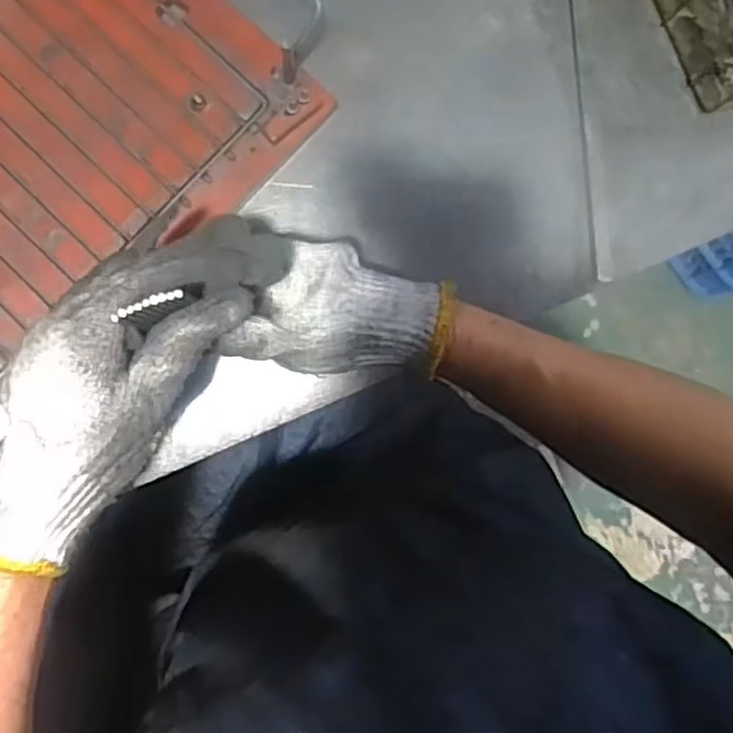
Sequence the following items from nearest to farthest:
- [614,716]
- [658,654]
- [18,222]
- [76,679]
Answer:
1. [614,716]
2. [658,654]
3. [18,222]
4. [76,679]

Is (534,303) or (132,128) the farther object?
(534,303)

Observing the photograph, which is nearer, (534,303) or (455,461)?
(534,303)

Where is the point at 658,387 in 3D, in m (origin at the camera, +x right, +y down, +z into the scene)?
(0.133, 0.006, 0.360)

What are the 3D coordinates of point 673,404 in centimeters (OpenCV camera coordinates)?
(13.9, 1.4, 36.0)

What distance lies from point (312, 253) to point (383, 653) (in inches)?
6.96

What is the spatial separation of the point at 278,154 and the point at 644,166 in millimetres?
232

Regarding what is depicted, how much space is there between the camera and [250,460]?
717 mm

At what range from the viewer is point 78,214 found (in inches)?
16.53

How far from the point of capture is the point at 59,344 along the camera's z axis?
0.886ft

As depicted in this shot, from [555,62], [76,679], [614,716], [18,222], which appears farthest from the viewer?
[76,679]

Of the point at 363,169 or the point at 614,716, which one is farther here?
the point at 363,169

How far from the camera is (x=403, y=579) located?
1.076ft

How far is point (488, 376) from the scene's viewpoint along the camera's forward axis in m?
0.367

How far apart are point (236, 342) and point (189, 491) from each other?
1.274 ft

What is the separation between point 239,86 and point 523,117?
181mm

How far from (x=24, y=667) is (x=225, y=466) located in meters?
0.416

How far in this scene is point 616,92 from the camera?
467mm

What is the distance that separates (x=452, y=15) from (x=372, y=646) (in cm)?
37.2

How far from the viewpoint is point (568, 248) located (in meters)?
0.467

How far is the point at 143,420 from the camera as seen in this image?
0.943 feet

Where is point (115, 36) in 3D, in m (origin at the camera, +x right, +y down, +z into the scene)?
(-0.159, -0.209, 0.425)

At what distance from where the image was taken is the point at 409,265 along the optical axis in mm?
458
